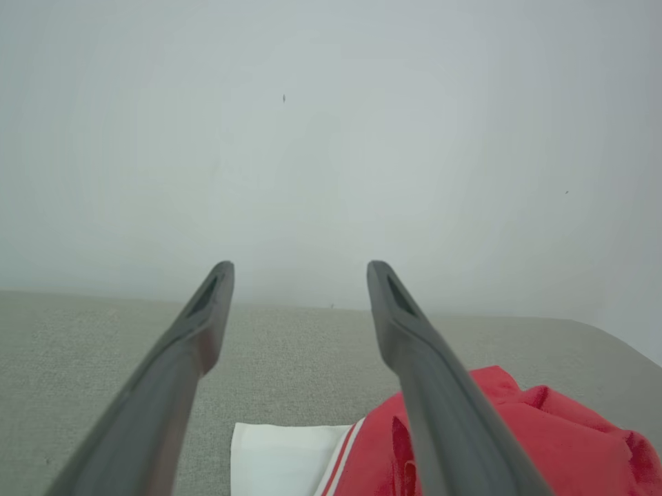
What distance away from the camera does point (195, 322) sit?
8.0 cm

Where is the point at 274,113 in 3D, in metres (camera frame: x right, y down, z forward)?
(-0.079, -0.186, 0.452)

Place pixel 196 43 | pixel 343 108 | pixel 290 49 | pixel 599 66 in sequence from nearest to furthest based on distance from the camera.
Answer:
pixel 196 43 < pixel 290 49 < pixel 343 108 < pixel 599 66

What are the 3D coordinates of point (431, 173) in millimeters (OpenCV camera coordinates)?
(161, -121, 565)

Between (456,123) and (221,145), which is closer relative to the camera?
(221,145)

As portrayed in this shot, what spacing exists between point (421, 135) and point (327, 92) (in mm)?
165

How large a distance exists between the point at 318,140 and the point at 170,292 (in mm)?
325

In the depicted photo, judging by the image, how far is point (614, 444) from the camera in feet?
0.65

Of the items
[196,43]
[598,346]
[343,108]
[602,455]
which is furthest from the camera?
[598,346]

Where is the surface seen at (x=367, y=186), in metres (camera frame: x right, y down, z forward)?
(0.055, -0.098, 0.538)

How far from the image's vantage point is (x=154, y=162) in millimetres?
429

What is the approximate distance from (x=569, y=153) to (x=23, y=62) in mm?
841

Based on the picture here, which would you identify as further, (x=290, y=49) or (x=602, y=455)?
(x=290, y=49)

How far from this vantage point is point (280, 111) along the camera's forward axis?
454 mm

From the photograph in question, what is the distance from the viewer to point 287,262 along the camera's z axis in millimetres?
549

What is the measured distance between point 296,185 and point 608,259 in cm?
72.1

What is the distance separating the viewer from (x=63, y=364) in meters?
0.24

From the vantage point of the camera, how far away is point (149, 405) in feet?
0.20

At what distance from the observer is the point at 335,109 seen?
18.75 inches

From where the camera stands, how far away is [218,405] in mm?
248

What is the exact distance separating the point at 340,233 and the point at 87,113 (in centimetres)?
39.1
